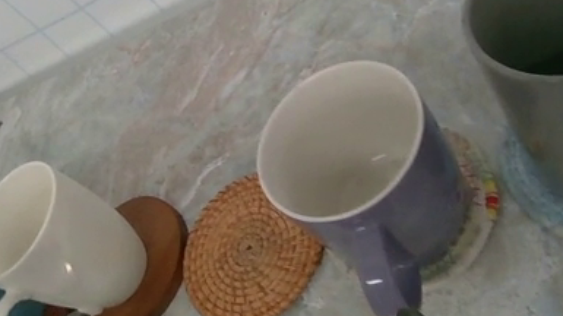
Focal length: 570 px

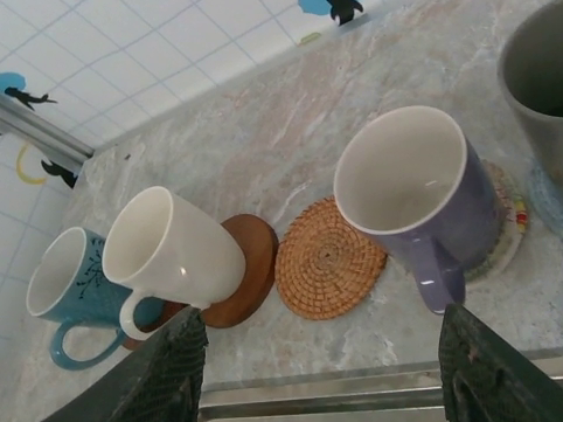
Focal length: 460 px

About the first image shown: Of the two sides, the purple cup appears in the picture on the right.
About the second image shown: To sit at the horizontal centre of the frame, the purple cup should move left.
